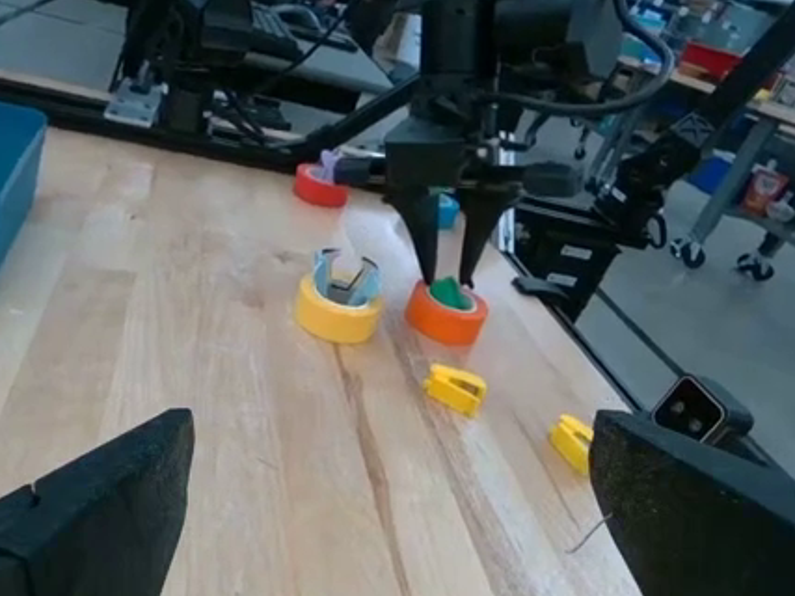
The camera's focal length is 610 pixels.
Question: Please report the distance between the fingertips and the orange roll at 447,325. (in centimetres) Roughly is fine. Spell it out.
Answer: thirty-seven centimetres

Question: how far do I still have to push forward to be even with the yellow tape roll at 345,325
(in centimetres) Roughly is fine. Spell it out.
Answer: thirty centimetres

